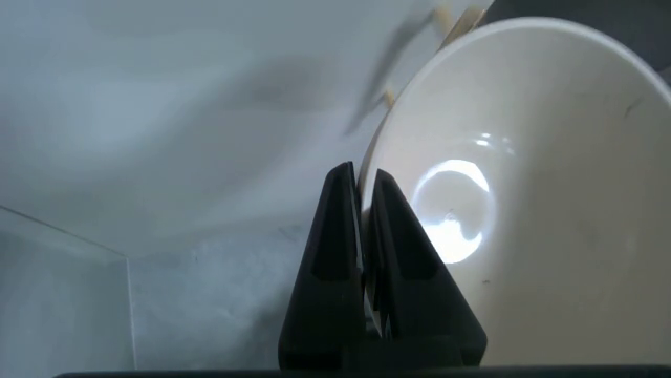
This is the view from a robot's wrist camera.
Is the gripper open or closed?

The gripper is nearly closed, with its two fingers on either side of the dish's rim.

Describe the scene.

A black two-fingered gripper is at the rim of a glossy, cream-coloured dish that fills much of the right side. Behind it are plain pale grey surfaces with soft shadows. Part of a dark object and some tan, wood-coloured pieces show near the top.

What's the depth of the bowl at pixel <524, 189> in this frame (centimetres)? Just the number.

18

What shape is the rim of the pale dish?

The rim is rounded, looking like a curved oval from this angle.

